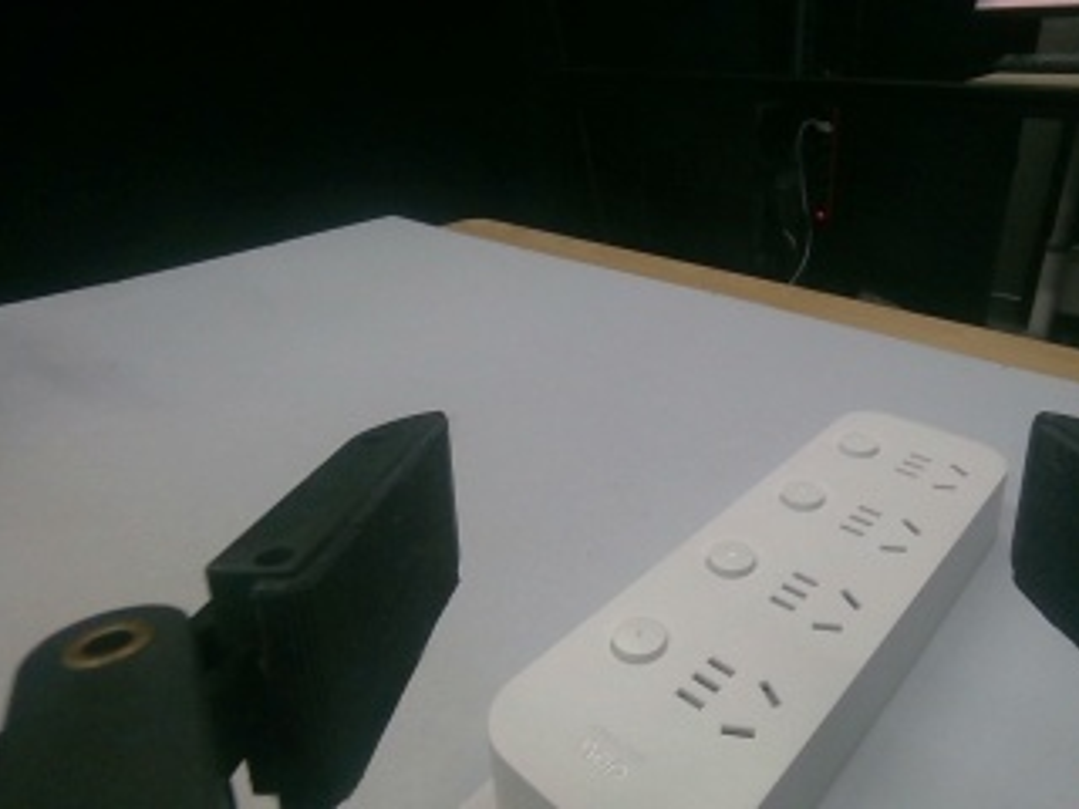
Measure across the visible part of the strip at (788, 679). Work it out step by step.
True size ≈ 7.3 cm
Edges: (682, 547), (849, 755)
Size in pixels = √((849 - 682)² + (755 - 547)²) = 267 px
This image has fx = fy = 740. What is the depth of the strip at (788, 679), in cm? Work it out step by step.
Distance = focal length × true size / size in pixels = 740 × 7.3 / 267 = 20.2 cm
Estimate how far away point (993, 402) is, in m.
0.381
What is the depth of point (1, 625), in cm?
24.5
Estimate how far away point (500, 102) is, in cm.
114.2
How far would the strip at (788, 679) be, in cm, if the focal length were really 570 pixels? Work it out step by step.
Distance = focal length × true size / size in pixels = 570 × 7.3 / 267 = 15.6 cm
